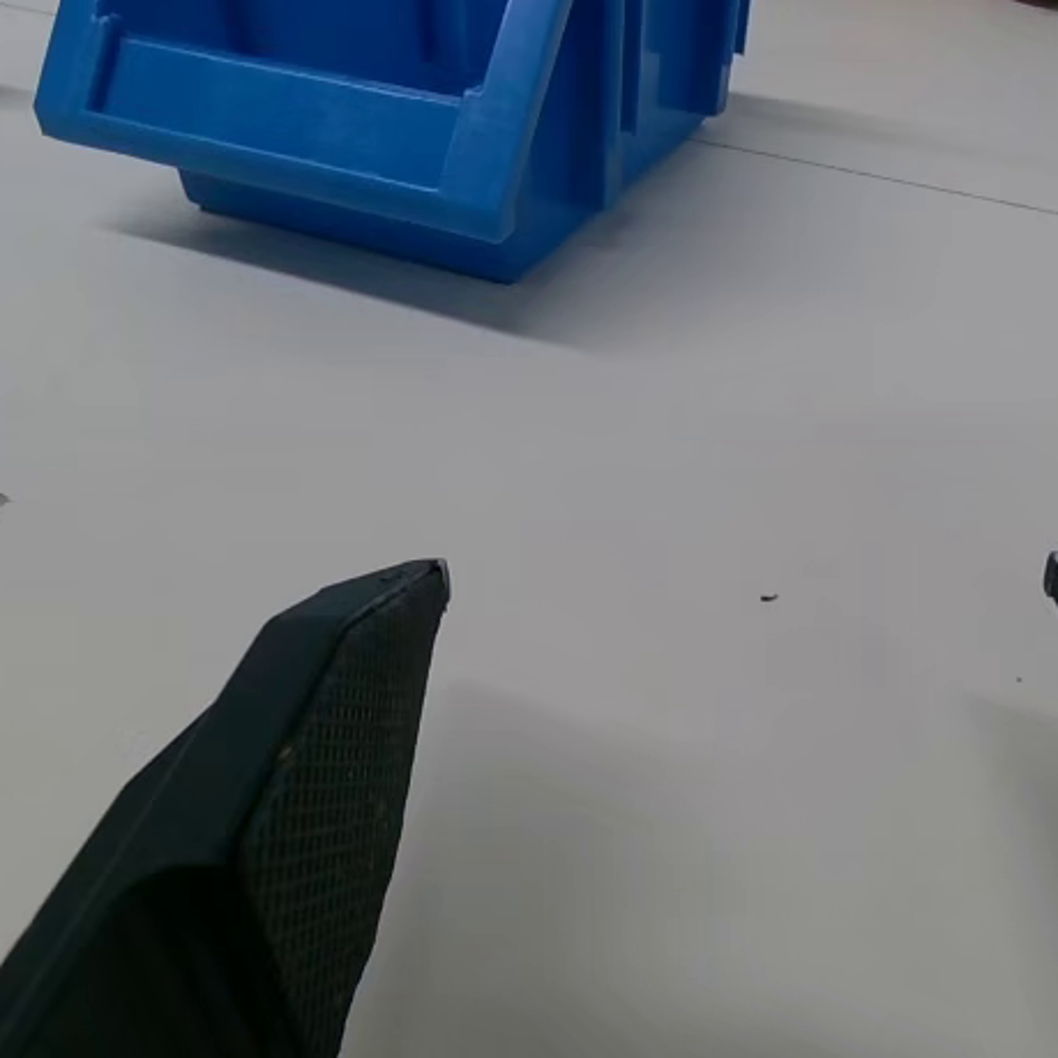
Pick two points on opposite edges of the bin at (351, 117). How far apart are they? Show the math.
Actual size ~ 18.0 cm
Endpoints: (38, 117), (706, 117)
Size in the image = 706 - 38 = 668 px
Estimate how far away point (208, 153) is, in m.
0.196
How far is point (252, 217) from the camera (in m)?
0.233
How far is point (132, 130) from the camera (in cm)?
19.7
